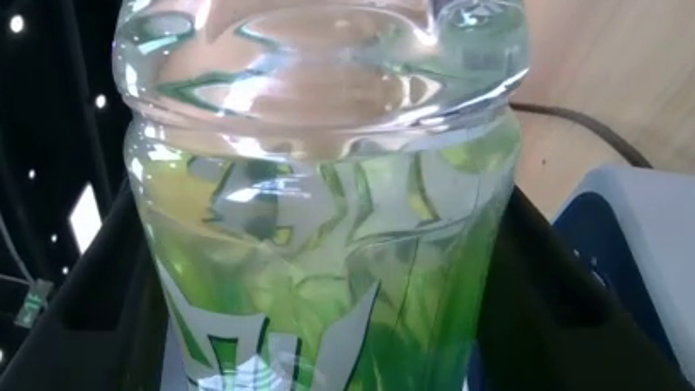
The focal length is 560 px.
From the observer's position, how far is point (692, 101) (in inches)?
8.38

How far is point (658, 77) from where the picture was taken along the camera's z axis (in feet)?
0.77

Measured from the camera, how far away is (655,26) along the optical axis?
0.785 ft

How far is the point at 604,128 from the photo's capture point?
0.27m

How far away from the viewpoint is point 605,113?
26.6 centimetres
